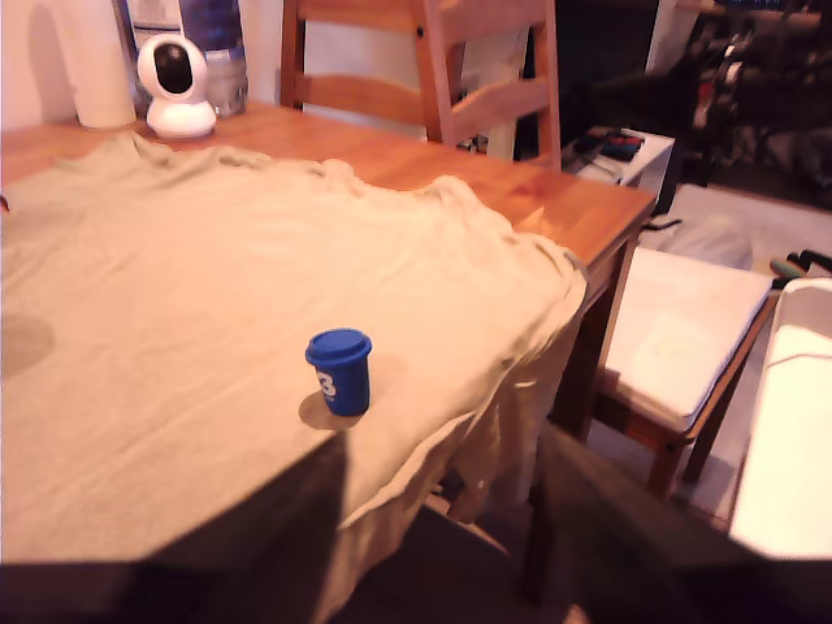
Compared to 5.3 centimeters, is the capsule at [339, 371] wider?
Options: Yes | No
No

